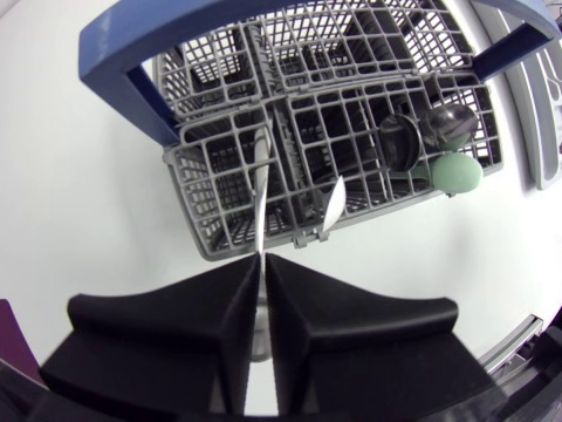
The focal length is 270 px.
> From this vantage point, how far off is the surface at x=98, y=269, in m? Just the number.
0.249
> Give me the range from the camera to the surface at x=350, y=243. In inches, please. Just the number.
10.4
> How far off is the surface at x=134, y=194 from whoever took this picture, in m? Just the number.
0.244
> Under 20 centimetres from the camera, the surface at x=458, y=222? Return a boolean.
false
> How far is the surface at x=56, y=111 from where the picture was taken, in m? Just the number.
0.226
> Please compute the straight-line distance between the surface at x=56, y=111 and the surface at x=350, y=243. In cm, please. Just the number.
38.4
